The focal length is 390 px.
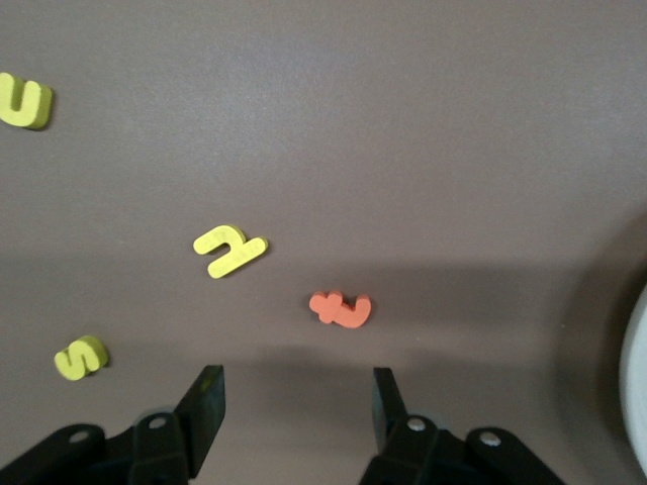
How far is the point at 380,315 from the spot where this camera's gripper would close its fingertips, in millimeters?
63

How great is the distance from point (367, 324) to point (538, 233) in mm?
99

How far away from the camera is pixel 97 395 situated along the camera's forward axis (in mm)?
225

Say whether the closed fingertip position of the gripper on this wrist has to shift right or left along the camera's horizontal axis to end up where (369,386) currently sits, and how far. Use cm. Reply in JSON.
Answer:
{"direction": "right", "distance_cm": 3.5}

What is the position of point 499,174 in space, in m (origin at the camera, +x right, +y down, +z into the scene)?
(0.087, -0.035, 0.195)

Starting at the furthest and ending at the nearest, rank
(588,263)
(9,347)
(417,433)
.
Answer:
1. (9,347)
2. (588,263)
3. (417,433)

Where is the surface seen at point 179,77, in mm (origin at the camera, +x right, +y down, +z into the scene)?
(-76, -86, 200)

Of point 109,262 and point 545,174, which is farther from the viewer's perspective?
point 109,262

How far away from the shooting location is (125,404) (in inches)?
8.84

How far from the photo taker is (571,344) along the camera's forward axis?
0.201 meters

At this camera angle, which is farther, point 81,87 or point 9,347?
point 9,347

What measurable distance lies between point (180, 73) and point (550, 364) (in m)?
0.245

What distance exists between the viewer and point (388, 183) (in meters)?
0.199

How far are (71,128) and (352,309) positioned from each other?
7.01 inches

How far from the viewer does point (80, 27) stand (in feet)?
0.658

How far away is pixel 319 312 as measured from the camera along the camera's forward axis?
203 mm

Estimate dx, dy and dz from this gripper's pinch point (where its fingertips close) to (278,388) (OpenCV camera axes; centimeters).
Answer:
(-1.6, 2.1, 5.3)

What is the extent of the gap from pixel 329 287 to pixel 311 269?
0.044 feet

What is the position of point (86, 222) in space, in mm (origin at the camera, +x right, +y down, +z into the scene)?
(-131, -12, 213)

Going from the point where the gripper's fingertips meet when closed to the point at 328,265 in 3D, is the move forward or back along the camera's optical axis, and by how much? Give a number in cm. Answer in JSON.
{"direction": "forward", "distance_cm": 4.3}

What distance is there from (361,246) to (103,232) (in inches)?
5.54

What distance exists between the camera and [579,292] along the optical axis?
198 mm

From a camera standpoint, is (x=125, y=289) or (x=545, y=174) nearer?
(x=545, y=174)

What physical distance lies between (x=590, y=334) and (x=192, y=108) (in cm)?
23.7

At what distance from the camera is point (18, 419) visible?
0.230 metres

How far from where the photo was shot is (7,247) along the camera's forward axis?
0.713ft

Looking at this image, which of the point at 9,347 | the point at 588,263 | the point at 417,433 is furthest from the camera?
the point at 9,347
